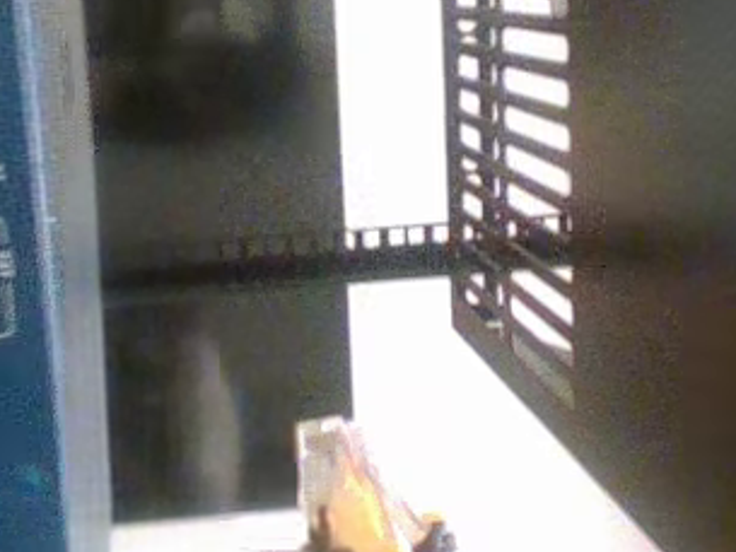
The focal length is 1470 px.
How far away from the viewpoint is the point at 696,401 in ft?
1.225

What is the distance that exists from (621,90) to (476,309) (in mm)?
210

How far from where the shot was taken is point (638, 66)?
0.398 meters

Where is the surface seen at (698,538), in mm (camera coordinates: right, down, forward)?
(85, 67, 377)

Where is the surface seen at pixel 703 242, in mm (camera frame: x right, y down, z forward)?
(83, -8, 361)

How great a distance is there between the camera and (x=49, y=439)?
0.232 m

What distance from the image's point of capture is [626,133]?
41.1cm

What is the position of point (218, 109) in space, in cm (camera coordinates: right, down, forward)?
(-7.8, -8.7, 76.4)

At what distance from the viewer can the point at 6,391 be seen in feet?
0.753

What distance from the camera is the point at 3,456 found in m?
0.231

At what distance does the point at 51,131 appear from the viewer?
0.245 m

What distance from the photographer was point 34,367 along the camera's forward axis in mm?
230

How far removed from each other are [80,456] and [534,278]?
284 mm

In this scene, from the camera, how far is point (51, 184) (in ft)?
0.781
